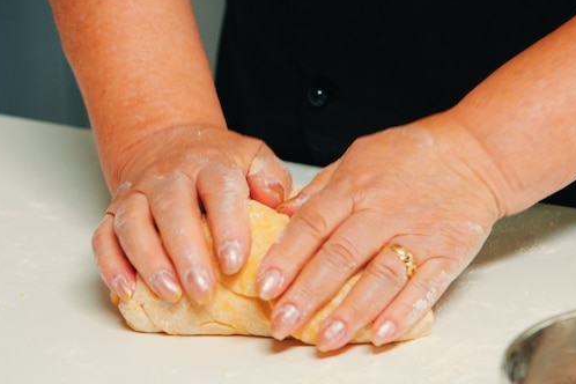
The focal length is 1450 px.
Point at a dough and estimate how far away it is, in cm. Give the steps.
Position in the image: (237, 297)
Edge pixels: (115, 302), (429, 311)
Apparent span = √((429 - 115)² + (311 - 302)²) = 314 px
True span ≈ 17.0 cm
Distance from the camera = focal length × true span / apparent span = 1450 × 17.0 / 314 = 78.5 cm
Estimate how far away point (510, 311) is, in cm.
79.9
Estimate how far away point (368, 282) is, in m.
0.762
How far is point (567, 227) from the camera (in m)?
0.898
